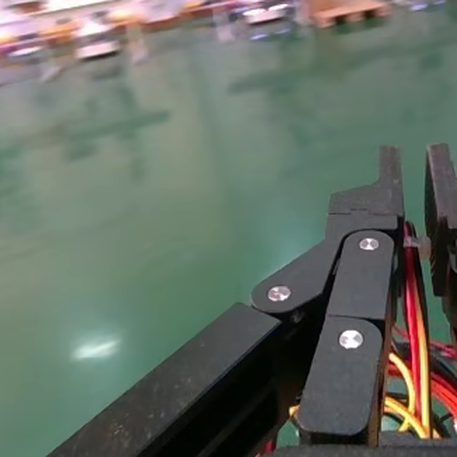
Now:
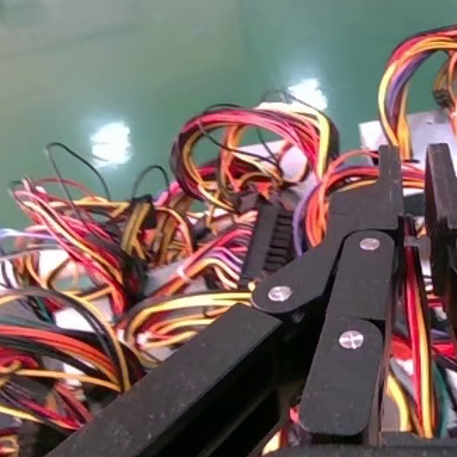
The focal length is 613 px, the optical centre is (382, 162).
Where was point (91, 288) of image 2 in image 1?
out of view
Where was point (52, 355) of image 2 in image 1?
out of view
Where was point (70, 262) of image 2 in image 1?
out of view
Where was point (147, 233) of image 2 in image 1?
out of view
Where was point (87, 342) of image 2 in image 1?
out of view
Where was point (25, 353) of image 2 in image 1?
out of view
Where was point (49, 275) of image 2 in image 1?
out of view
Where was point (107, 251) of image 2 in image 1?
out of view
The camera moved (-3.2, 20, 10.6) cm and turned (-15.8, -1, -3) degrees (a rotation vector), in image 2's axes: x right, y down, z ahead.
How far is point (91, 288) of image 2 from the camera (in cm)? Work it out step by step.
Match in image 1: out of view, so can't triangulate
Depth ≈ 38.2 cm
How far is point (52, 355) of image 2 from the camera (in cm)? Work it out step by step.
Match in image 1: out of view, so can't triangulate
Depth ≈ 25.5 cm
